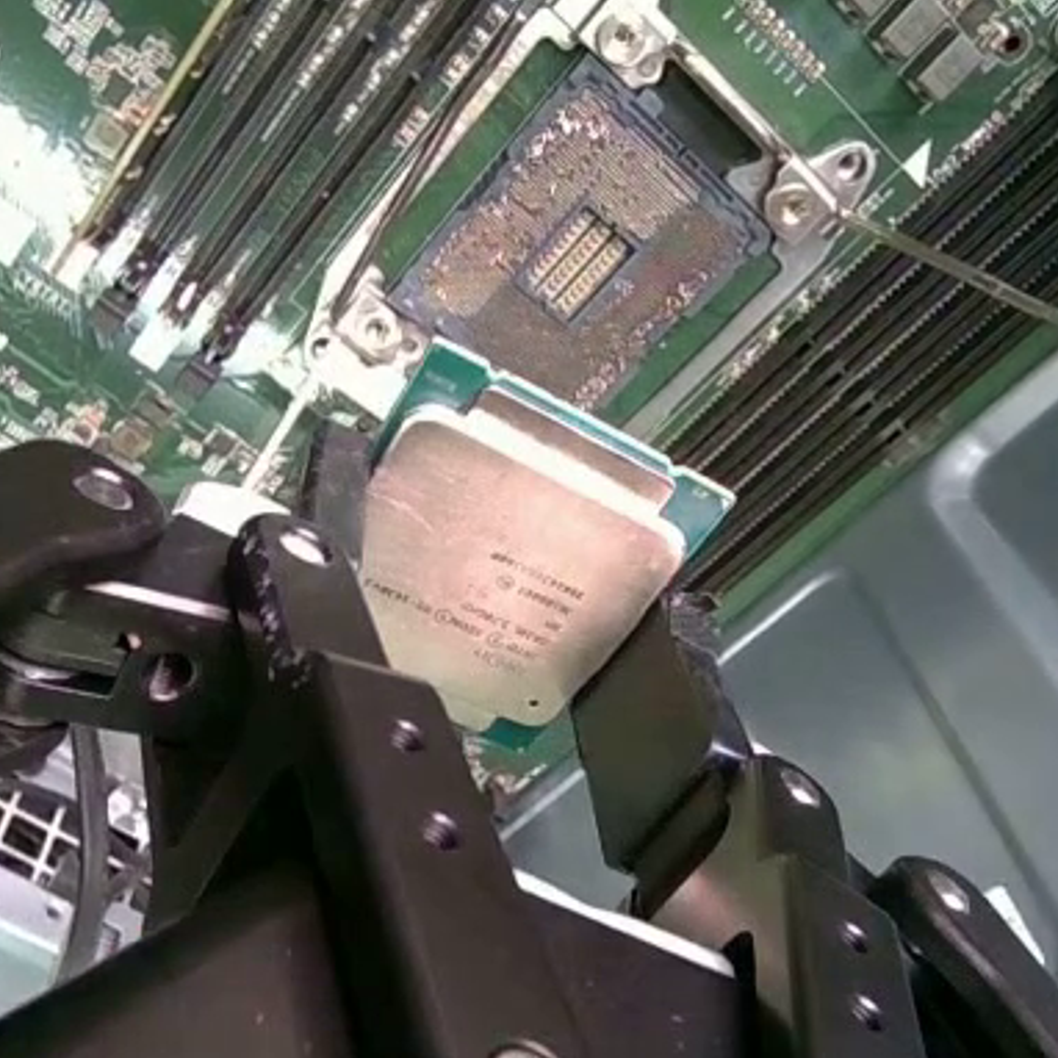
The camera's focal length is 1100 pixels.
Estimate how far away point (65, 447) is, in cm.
10.8
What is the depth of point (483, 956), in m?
0.070
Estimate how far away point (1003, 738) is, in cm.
19.1
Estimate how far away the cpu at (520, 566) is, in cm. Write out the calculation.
Real size ≈ 4.2 cm
Endpoints: (370, 483), (634, 630)
Size in the image = √((634 - 370)² + (630 - 483)²) = 302 px
Distance from the camera = focal length · real size / size in the image = 1100 · 4.2 / 302 = 15.3 cm
